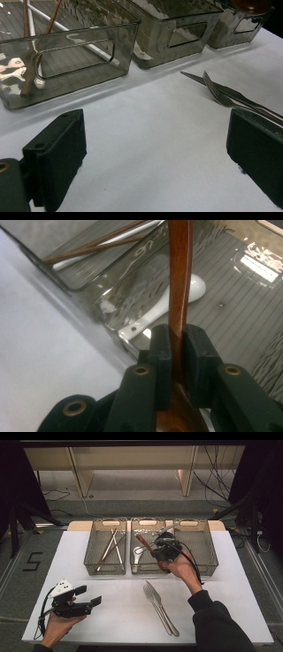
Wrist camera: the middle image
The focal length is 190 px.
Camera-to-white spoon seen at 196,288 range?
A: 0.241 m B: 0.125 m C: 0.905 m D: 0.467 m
A
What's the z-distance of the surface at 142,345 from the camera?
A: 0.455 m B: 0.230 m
B
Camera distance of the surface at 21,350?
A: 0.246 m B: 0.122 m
A
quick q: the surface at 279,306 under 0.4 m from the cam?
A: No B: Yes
B
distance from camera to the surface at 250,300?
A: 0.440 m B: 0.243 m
B
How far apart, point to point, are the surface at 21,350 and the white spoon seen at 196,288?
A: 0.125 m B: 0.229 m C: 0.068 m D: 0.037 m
B
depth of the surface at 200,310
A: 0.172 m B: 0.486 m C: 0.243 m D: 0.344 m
C
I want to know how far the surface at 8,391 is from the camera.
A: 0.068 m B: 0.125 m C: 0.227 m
C
